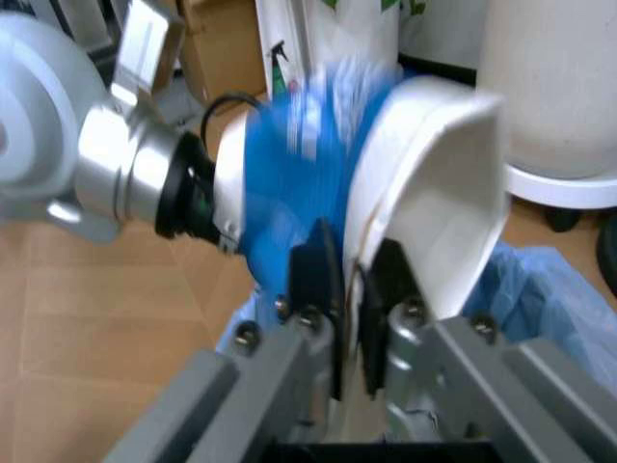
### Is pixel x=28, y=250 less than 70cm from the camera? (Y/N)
N

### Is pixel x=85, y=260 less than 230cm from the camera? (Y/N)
Y

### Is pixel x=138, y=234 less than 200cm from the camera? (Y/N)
Y

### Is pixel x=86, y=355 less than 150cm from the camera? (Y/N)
Y

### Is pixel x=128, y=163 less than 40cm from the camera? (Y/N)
Y

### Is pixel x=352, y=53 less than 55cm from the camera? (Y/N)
N

